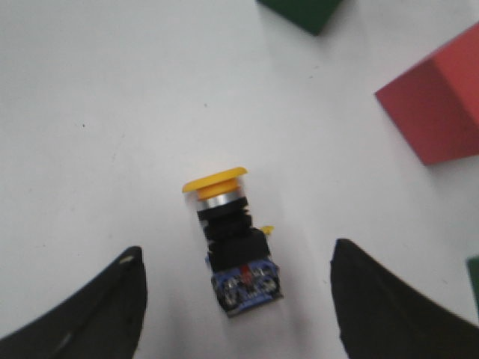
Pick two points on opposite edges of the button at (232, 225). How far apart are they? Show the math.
Actual size ~ 7.6 cm
Endpoints: (216, 173), (258, 305)
Size in the image = sqrt((258 - 216)**2 + (305 - 173)**2) = 139 px
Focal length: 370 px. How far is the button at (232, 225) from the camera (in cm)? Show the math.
Depth = focal length * actual size / size in the image = 370 * 7.6 / 139 = 20.2 cm
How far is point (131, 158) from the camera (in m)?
0.225
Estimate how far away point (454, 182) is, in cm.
24.6
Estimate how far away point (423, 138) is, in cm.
23.3
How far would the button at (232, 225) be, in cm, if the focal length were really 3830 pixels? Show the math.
Depth = focal length * actual size / size in the image = 3830 * 7.6 / 139 = 209.4 cm
